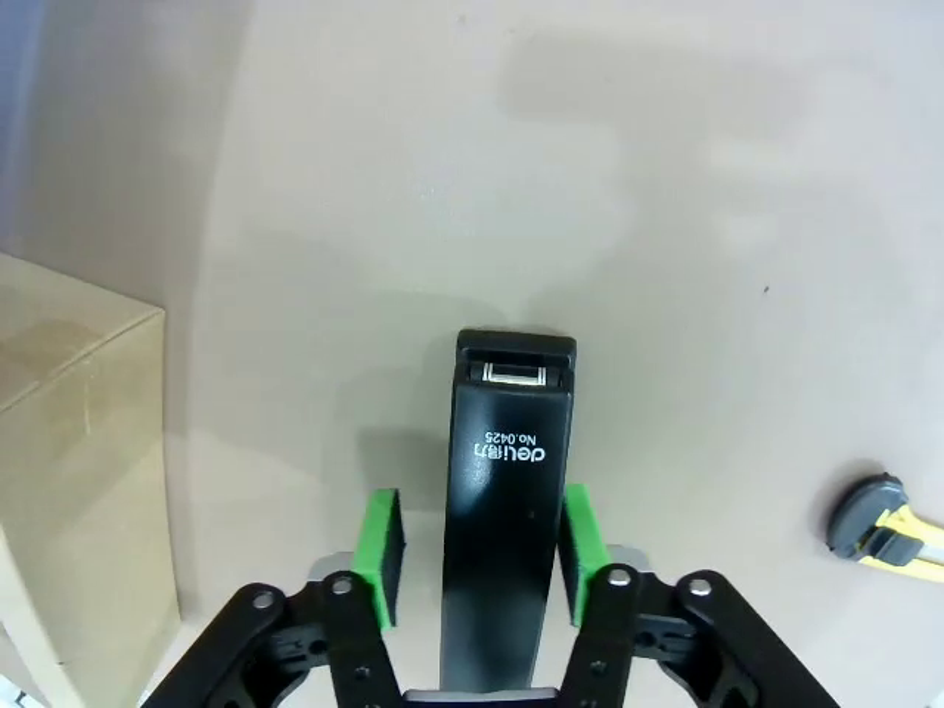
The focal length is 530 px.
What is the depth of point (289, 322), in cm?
15.1
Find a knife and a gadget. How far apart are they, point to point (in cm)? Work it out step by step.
Knife: at (882, 528), depth ≈ 14.9 cm
Gadget: at (511, 502), depth ≈ 12.0 cm
Difference across the image ≈ 14.5 cm
Depth difference = 14.9 - 12.0 = 2.9 cm
Straight-line distance = sqrt(difference across the image^2 + depth difference^2) = sqrt(14.5^2 + 2.9^2) = 14.8 cm
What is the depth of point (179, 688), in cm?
7.0
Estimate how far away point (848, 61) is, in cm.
10.1
